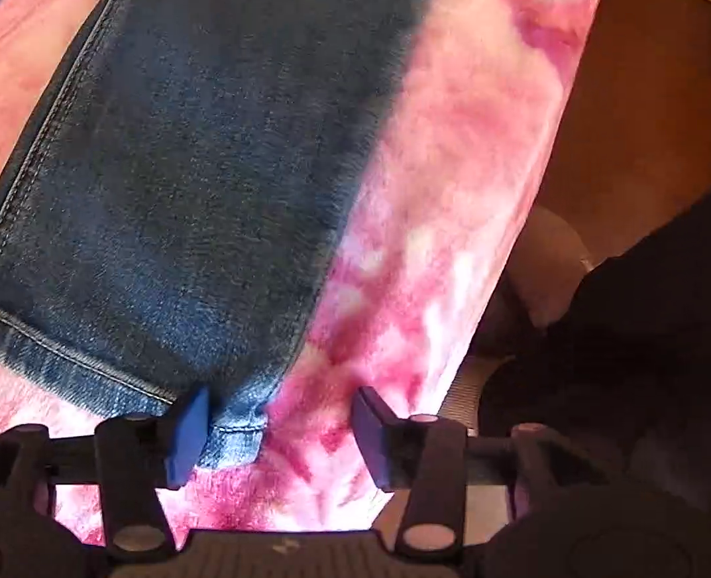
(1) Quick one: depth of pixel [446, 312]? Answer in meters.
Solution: 0.188 m
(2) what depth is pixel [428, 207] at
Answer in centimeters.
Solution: 18.9 cm
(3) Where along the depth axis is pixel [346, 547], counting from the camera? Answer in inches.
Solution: 2.4 in
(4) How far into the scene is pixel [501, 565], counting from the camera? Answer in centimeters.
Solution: 5.7 cm
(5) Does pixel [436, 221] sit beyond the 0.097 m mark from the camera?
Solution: Yes
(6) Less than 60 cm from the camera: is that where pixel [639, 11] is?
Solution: No
